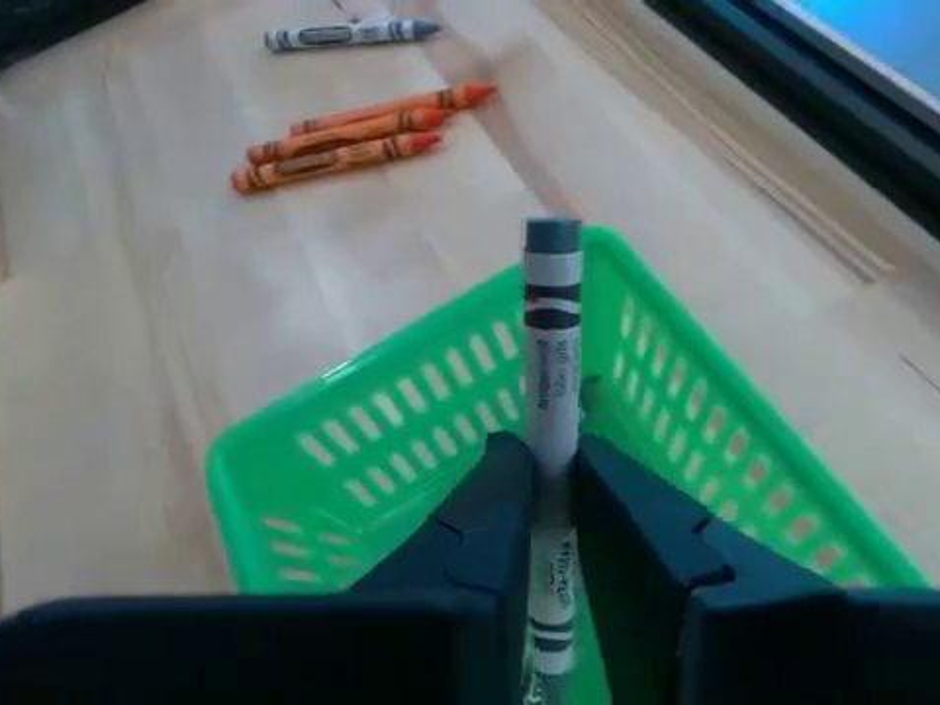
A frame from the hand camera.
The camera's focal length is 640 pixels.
1. How far left or right should I steer the arm to line up with the orange crayon seen at <373, 153>? Report lengths in cm. Positive means left.
6.3
2. Suppose you drive the end effector forward by 10cm. Would you still come up short of the blue-grey crayon seen at <351, 38>?
yes
3. Determine the displacement, expressed in the gripper frame, that brings the fingertips to the green basket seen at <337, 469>. Report lengths in cm. Count left and down and forward as positive.
[5.3, 3.1, 4.9]
4. Per the end effector's camera, does it need to go up or down to point at the blue-grey crayon seen at <351, 38>?
up
